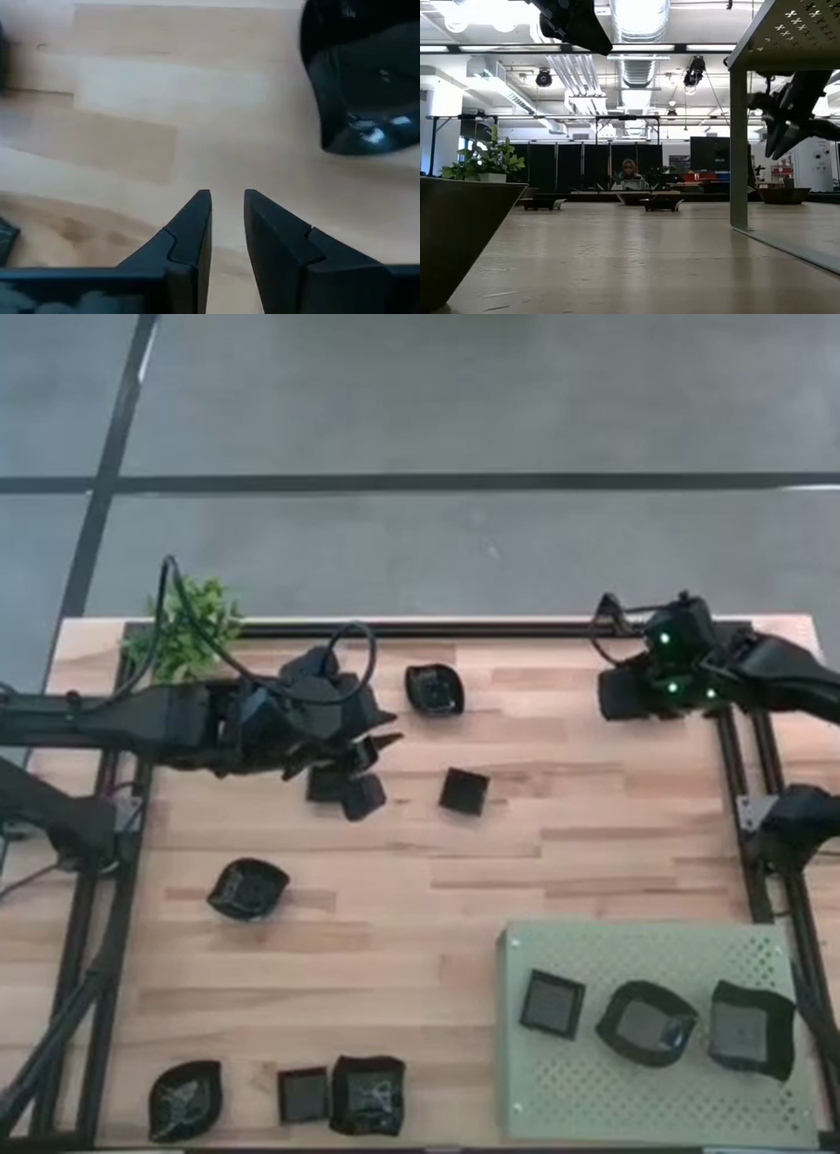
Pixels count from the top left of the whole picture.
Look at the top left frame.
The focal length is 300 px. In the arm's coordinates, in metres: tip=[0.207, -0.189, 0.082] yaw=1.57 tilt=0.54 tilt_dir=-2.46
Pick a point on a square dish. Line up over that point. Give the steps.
Square dish: at (378, 83)
Going straight down, the gripper lands at: (273, 190)
Error right in the image ≈ 0.059 m
Error up in the image ≈ 0.059 m
Image right, in the arm's axes = (cos(yaw), sin(yaw)) = (cos(1.57), sin(1.57)) = (0.001, 1.000)
Image up, in the arm's axes = (-sin(yaw), cos(yaw)) = (-1.000, 0.001)
Move = error right * image right + error up * image up = 0.059 * (0.001, 1.000) + 0.059 * (-1.000, 0.001) = (-0.059, 0.059) m
Target = tip + move = (0.207, -0.189) + (-0.059, 0.059) = (0.148, -0.130) m
Length of the move = sqrt((-0.059)^2 + 0.059^2) = 0.083 m
Lined up already (within 0.02 m)? 0.083 >= 0.02, so no
